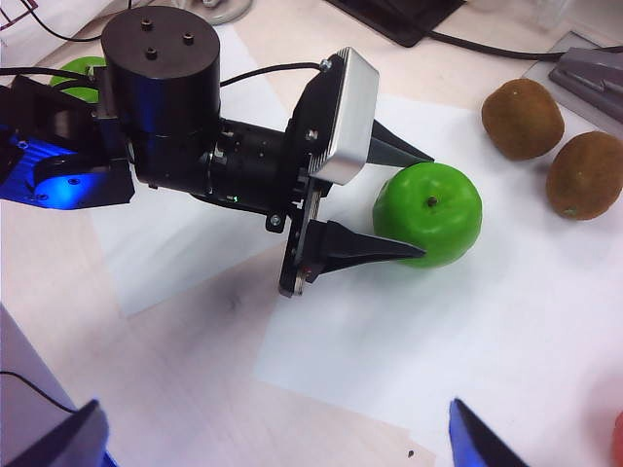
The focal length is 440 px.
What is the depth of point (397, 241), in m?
0.305
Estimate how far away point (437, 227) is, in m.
0.310
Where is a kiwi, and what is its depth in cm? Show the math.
Location: (522, 119)
Opposite edges: (500, 86), (544, 153)
Apparent span = sqrt((544 - 500)^2 + (153 - 86)^2) = 80 px
Actual span: about 6.9 cm
Depth = focal length * actual span / apparent span = 440 * 6.9 / 80 = 38.0 cm
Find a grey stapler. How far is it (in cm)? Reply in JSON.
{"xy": [591, 73], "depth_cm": 40.9}
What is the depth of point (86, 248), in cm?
39.7
